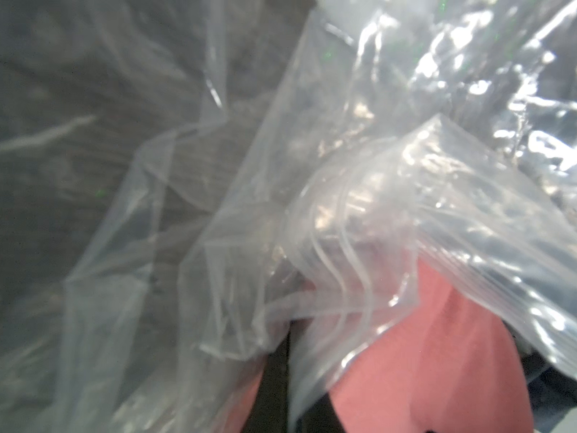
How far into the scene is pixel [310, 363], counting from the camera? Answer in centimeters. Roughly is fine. 8 cm
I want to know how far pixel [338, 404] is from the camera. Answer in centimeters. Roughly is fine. 12 cm
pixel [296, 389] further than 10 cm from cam nope
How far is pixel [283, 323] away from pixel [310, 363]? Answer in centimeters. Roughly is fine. 2 cm
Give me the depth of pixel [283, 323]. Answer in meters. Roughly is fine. 0.09 m
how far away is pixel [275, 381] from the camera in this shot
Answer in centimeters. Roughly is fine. 7 cm
